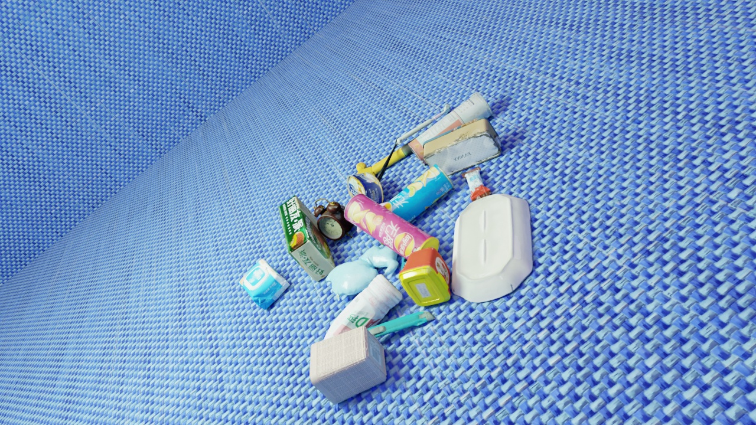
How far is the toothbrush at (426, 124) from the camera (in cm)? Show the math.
Edge pixels: (395, 143), (449, 106)
Real size parallel to the image plane ≈ 17.7 cm
Apparent size = √((449 − 395)² + (143 − 106)²) = 65 px
Focal length ≈ 540 px
Depth = focal length × real size ÷ apparent size = 540 × 17.7 ÷ 65 = 147.0 cm
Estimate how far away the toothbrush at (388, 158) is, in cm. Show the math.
Edge pixels: (398, 143), (377, 179)
Real size parallel to the image plane ≈ 10.8 cm
Apparent size = √((398 − 377)² + (179 − 143)²) = 42 px
Depth = focal length × real size ÷ apparent size = 540 × 10.8 ÷ 42 = 138.9 cm
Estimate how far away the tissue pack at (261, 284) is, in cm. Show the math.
Edge pixels: (249, 269), (278, 298)
Real size parallel to the image plane ≈ 10.3 cm
Apparent size = √((278 − 249)² + (298 − 269)²) = 41 px
Depth = focal length × real size ÷ apparent size = 540 × 10.3 ÷ 41 = 135.7 cm
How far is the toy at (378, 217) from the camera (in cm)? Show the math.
Edge pixels: (384, 204), (360, 229)
Real size parallel to the image plane ≈ 8.5 cm
Apparent size = √((384 − 360)² + (229 − 204)²) = 35 px
Depth = focal length × real size ÷ apparent size = 540 × 8.5 ÷ 35 = 131.1 cm
